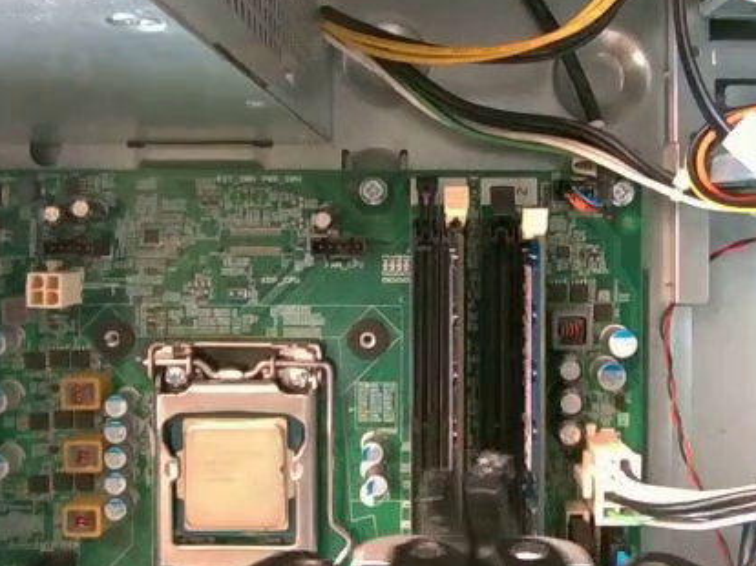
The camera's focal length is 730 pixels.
### Report the depth value at the processor socket @ (234,471). I need it in metres. Round it.
0.21 m.

### How wide is the processor socket @ (234,471) where the fingers would close on it? I need it in metres. Round it.
0.03 m.

### What depth does the camera see the green motherboard @ (276,283) at? I need it in metres. Round it.
0.21 m.

